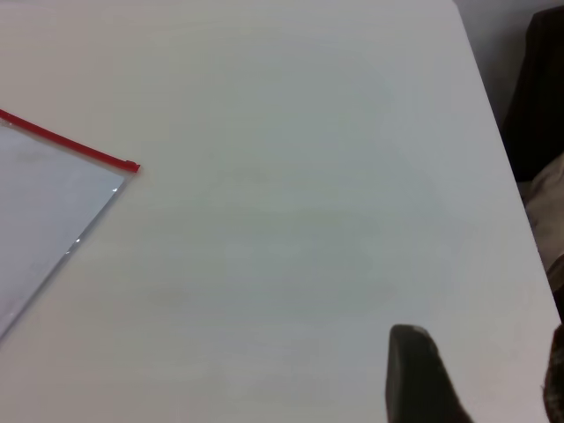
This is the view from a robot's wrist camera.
Would you say pixel (x=374, y=48) is behind pixel (x=363, y=279), depth-wise, from the camera's view? Yes or no?
yes
Report the depth value at pixel (x=544, y=300).
50.2cm
In the actual world, pixel (x=86, y=116) is how far from pixel (x=363, y=279)?
36.3cm
How far from pixel (x=542, y=369) is pixel (x=160, y=120)?
46.1cm
Compare pixel (x=160, y=120) with pixel (x=389, y=307): which one is closer to the camera?
pixel (x=389, y=307)
depth of pixel (x=86, y=116) relative to pixel (x=542, y=369), how much more
14.9cm
what's the real distance pixel (x=374, y=48) to pixel (x=389, y=307)
35.0cm
